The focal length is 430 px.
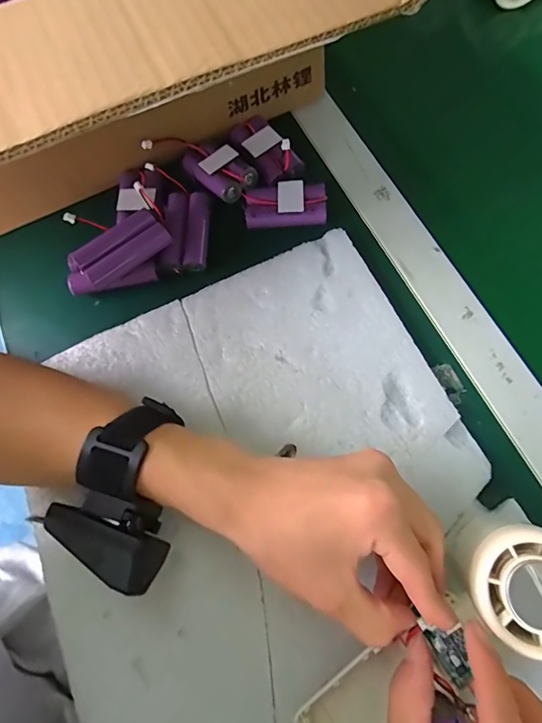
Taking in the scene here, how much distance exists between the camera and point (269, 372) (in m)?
0.311

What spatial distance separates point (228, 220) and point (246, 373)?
0.427 feet

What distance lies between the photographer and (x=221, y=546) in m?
0.284

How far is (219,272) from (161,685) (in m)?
0.261

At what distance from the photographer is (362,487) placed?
20.7 centimetres

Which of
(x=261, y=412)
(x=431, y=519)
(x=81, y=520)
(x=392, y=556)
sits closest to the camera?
(x=392, y=556)

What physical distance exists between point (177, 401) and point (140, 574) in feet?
0.339

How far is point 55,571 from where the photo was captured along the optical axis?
288 mm

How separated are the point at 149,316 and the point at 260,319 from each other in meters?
0.086

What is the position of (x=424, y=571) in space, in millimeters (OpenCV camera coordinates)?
(73, 97, 212)

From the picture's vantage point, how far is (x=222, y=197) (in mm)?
338

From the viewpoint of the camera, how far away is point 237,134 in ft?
1.177

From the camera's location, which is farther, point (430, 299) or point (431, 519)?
point (430, 299)

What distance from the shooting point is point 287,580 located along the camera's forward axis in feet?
0.705

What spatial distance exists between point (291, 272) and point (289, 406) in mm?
103

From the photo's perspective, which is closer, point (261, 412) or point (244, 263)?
point (261, 412)

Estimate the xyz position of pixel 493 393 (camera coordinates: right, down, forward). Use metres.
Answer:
(0.159, 0.022, 0.304)

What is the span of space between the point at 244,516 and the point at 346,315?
0.158m

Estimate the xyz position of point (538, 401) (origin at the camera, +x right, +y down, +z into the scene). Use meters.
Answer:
(0.188, 0.027, 0.298)

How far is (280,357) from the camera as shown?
0.313 m

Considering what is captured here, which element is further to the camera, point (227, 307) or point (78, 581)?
point (227, 307)

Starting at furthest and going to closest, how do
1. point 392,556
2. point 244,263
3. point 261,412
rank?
point 244,263 → point 261,412 → point 392,556

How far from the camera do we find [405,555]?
0.206 m
